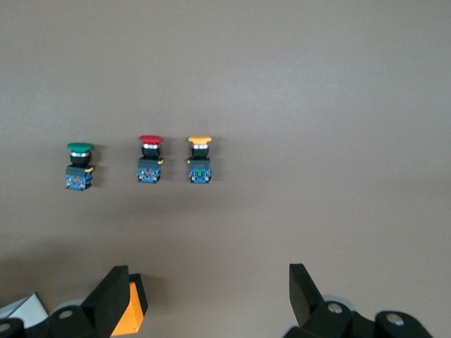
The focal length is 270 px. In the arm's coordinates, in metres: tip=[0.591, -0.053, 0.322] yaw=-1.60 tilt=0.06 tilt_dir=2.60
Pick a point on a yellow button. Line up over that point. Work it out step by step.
Yellow button: pixel (199, 158)
Going straight down, the gripper lands at: (224, 173)
Gap right in the picture ~ -0.041 m
Gap up in the picture ~ 0.029 m
Picture right, in the arm's axes = (cos(yaw), sin(yaw)) = (cos(-1.60), sin(-1.60)) = (-0.029, -1.000)
Picture up, in the arm's axes = (-sin(yaw), cos(yaw)) = (1.000, -0.029)
Move = gap right * picture right + gap up * picture up = -0.041 * (-0.029, -1.000) + 0.029 * (1.000, -0.029) = (0.030, 0.040) m
New position = tip + move = (0.591, -0.053) + (0.030, 0.040) = (0.621, -0.013) m
Length of the move = sqrt(0.030**2 + 0.040**2) = 0.050 m
Lined up before moving (within 0.02 m)? 0.050 >= 0.02, so no
